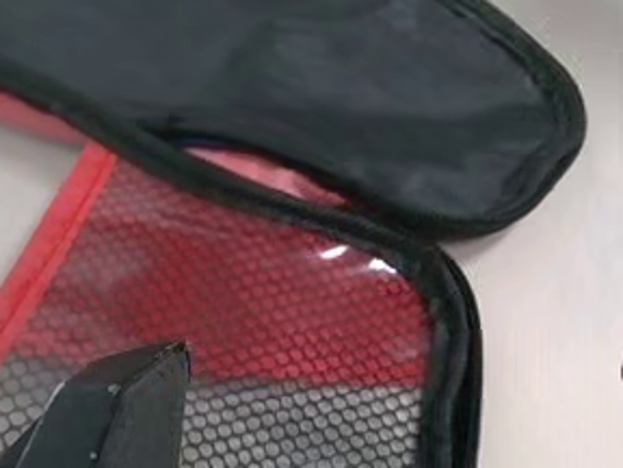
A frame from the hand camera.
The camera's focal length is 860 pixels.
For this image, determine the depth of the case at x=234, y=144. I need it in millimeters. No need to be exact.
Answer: 256
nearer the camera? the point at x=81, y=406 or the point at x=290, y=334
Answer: point at x=81, y=406
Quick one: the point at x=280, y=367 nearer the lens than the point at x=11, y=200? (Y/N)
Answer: Y
